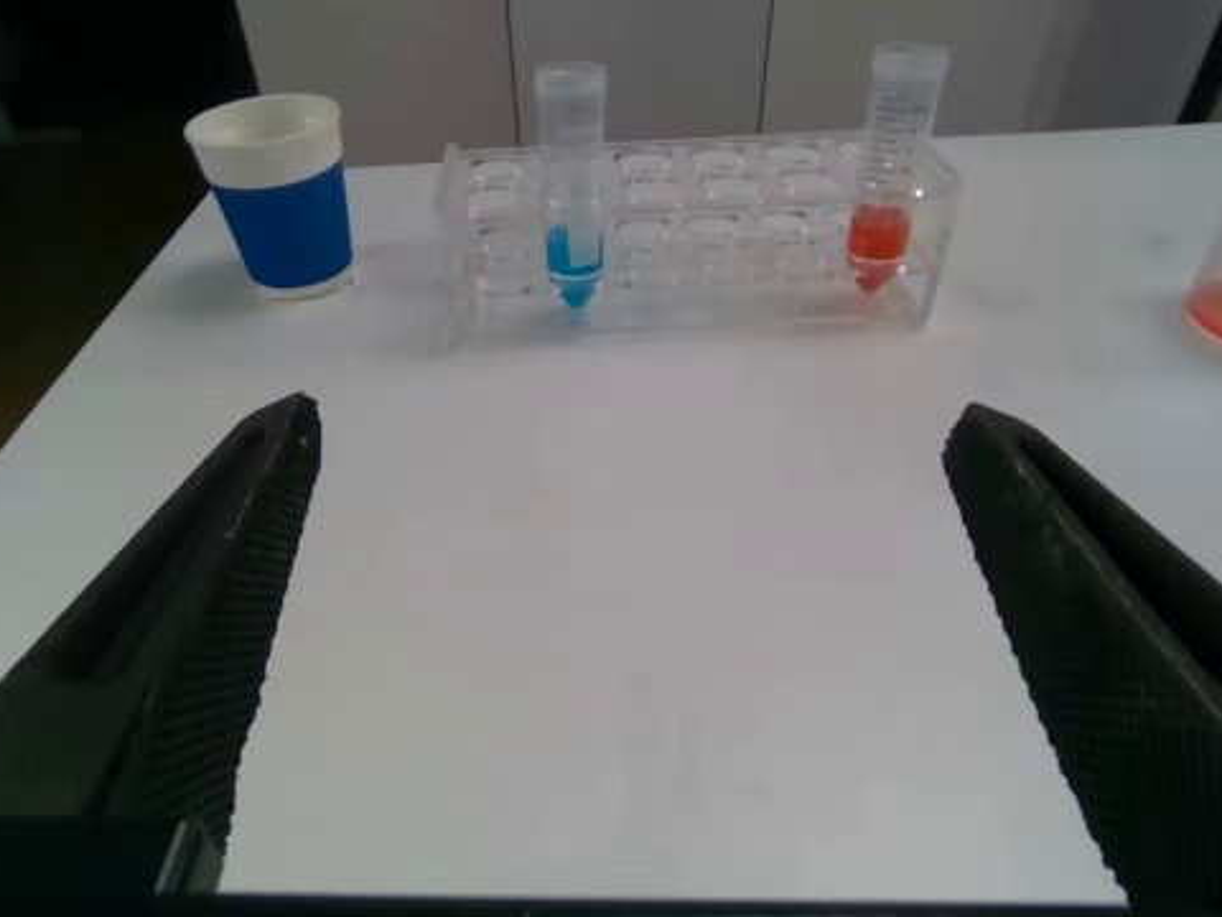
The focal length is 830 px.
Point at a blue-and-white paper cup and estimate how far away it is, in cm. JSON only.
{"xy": [268, 143], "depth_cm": 39.5}
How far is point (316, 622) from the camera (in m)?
0.29
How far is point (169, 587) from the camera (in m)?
0.08
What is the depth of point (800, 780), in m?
0.23
